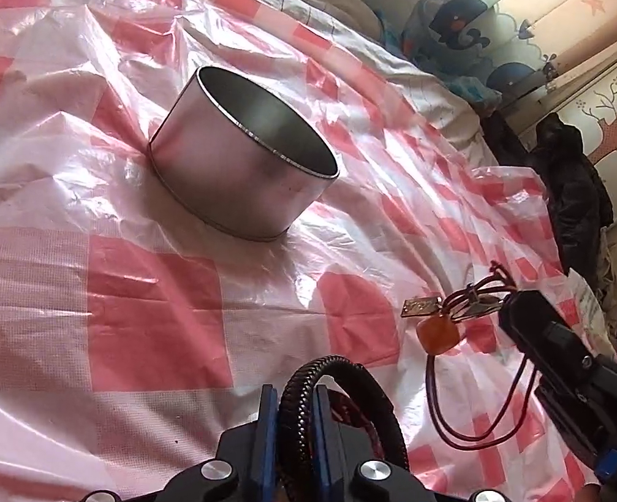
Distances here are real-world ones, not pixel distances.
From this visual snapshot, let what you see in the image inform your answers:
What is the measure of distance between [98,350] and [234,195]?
9.6cm

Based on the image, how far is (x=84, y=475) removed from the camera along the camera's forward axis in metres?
0.081

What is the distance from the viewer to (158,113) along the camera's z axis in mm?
208

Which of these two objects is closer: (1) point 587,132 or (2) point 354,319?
(2) point 354,319

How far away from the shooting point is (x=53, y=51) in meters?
0.146

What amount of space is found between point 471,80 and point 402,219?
3.284 feet

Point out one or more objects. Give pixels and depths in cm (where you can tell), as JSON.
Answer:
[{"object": "amber stone", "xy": [432, 335]}, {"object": "small gold tag", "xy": [420, 307]}, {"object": "black braided bracelet", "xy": [340, 393]}, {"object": "sheet", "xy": [46, 301], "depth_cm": 9.7}, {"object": "round metal tin", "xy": [241, 160], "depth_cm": 16.3}]

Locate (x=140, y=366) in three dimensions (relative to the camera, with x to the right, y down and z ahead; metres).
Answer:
(-0.057, 0.038, 0.114)

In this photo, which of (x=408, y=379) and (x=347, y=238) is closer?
(x=408, y=379)

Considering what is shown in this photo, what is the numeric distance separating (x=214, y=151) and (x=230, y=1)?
34.1 centimetres

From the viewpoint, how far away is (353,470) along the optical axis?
0.233 ft

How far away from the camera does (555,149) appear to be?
2.889ft

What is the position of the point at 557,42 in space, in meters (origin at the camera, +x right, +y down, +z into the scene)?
(0.926, -0.814, 1.024)

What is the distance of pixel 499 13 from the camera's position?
0.984m

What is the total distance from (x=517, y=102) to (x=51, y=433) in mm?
1748

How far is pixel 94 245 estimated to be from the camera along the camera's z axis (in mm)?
119

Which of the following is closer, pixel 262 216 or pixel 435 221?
pixel 262 216

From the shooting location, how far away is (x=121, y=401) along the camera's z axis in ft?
0.339
